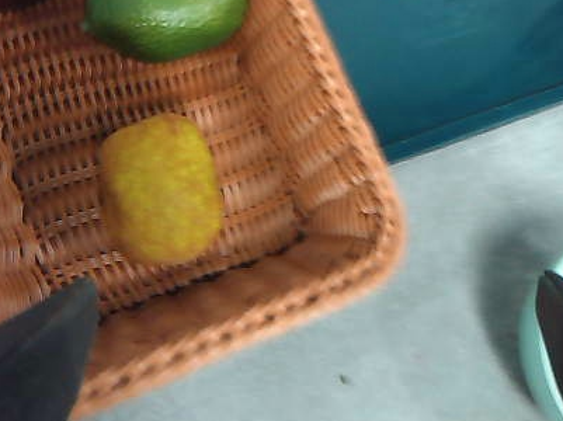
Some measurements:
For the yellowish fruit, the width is 5 centimetres.
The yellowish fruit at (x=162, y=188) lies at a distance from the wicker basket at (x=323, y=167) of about 9 centimetres.
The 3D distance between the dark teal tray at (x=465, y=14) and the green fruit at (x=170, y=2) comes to 21 centimetres.
